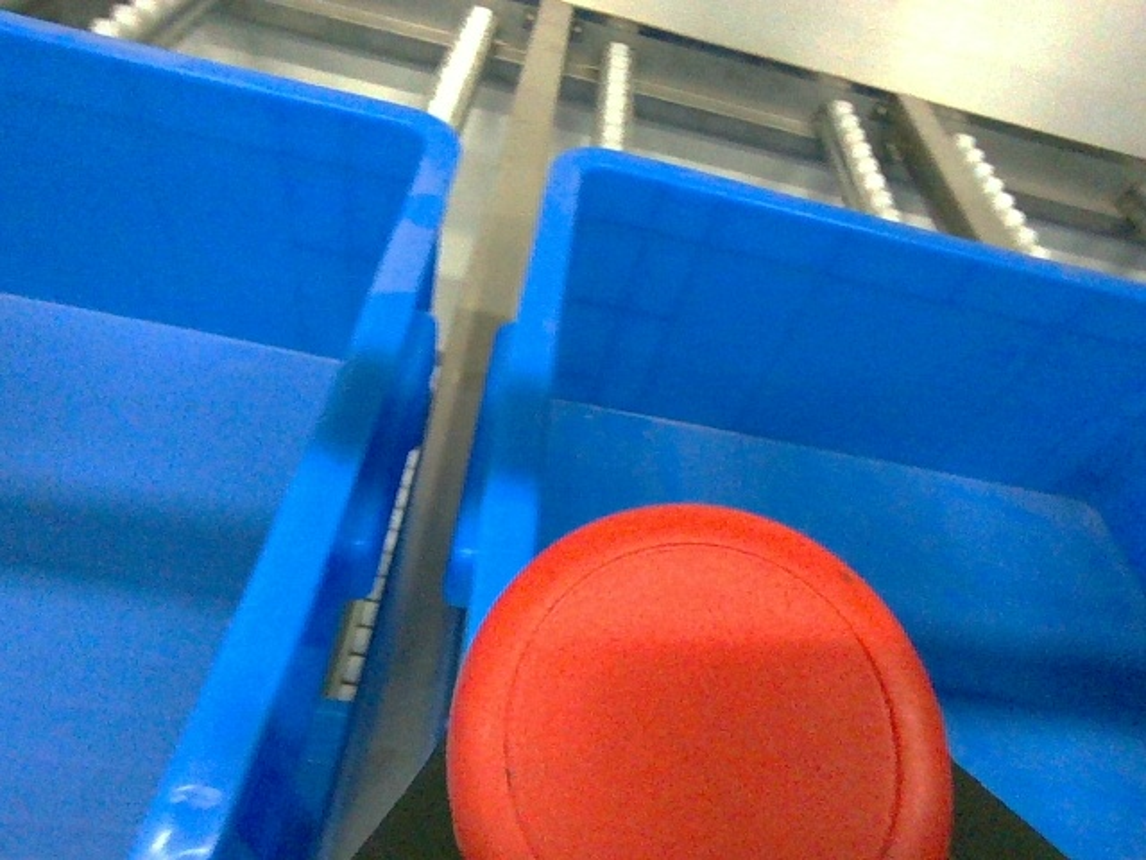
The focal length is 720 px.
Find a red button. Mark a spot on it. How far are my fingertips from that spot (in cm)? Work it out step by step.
Where the fingertips would meet: pixel (650, 606), depth ≈ 10.0 cm
Red button: pixel (686, 685), depth ≈ 6.7 cm
Ahead = object depth - fingertip depth = 6.7 - 10.0 = -3.3 cm
Right of the fingertips ≈ 0.1 cm
Down from the fingertips ≈ 0.0 cm
Straight-line distance = √(ahead² + right² + down²) = √((-3.3)² + 0.1² + 0.0²) = 3.3 cm
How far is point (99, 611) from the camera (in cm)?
31.3
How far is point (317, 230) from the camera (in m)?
0.350
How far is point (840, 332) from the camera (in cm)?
38.7
